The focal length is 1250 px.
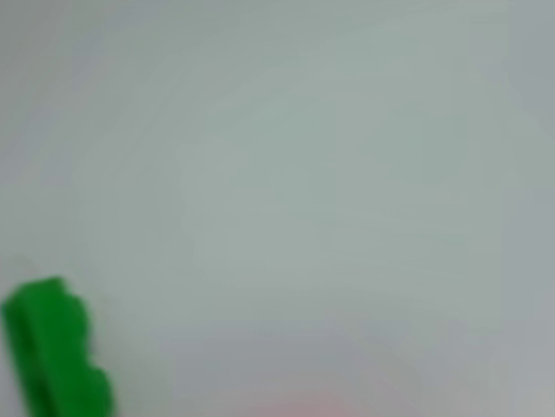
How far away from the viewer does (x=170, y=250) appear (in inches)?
9.97

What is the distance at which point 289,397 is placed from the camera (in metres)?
0.247

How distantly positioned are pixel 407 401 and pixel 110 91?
3.41 inches

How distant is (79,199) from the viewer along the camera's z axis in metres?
0.256

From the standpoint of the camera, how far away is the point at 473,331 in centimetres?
24.7

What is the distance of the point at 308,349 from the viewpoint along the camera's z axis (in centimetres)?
24.9

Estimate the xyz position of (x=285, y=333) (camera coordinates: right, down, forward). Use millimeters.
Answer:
(2, 25, 249)

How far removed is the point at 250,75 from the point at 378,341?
60 millimetres

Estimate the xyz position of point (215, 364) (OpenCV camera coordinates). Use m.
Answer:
(-0.012, 0.031, 0.249)

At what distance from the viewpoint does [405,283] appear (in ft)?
0.818

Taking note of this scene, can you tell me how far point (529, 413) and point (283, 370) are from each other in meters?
0.047

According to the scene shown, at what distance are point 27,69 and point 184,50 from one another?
34 mm

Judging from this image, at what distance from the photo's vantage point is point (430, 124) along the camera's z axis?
0.254m

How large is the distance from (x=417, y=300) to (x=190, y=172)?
5.2cm

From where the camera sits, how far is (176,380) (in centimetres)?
24.9

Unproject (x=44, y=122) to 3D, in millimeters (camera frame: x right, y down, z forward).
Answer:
(-49, -18, 259)

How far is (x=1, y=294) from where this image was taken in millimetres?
254

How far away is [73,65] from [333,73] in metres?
0.054
